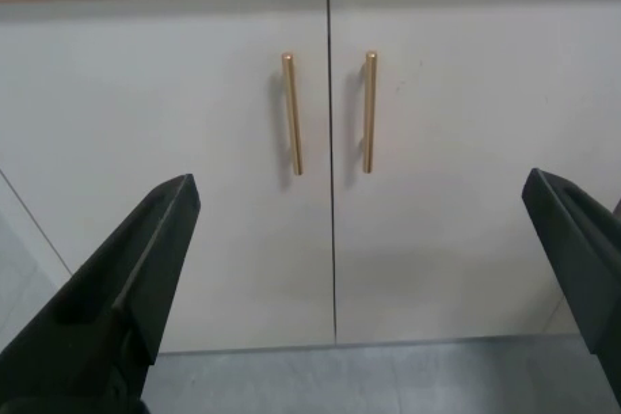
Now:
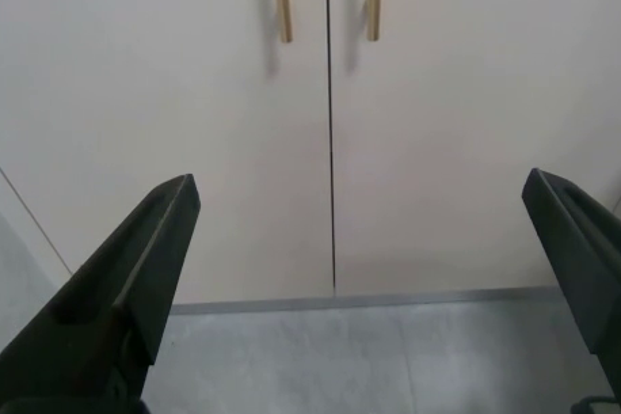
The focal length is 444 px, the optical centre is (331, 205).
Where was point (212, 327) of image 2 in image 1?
[227, 366]
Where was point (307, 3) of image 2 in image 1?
[314, 142]
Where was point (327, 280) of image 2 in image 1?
[328, 328]
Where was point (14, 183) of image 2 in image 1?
[67, 266]
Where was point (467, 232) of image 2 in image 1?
[449, 295]
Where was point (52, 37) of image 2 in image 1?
[109, 168]
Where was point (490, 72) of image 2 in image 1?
[464, 184]
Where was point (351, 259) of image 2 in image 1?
[350, 316]
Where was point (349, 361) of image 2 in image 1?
[347, 398]
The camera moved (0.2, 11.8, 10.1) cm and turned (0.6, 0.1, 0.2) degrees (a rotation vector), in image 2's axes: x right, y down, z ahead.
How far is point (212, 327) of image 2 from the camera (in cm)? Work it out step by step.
In image 1: (227, 366)
Lens distortion: small
Corrected for the turn = (227, 366) rotated by (-0.6, -0.1, -0.2) degrees = (226, 372)
Disparity in y = 372 - 327 = 45 px
Pixels from centre = 372 - 205 = 167 px
Depth = (focal length * move down - pixels from centre * move ahead) / disparity = (444 * 11.8 - 167 * 10.1) / 45 = (5239.2 - 1686.7) / 45 = 3552.5 / 45 = 78.9 cm
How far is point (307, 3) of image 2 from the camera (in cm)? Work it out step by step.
In image 1: (314, 142)
Lens distortion: small
Corrected for the turn = (314, 142) rotated by (-0.6, -0.1, -0.2) degrees = (313, 147)
Disparity in y = 147 - 3 = 144 px
Pixels from centre = 147 - 205 = -58 px
Depth = (focal length * move down - pixels from centre * move ahead) / disparity = (444 * 11.8 - (-58) * 10.1) / 144 = (5239.2 - (-585.8)) / 144 = 5825 / 144 = 40.5 cm
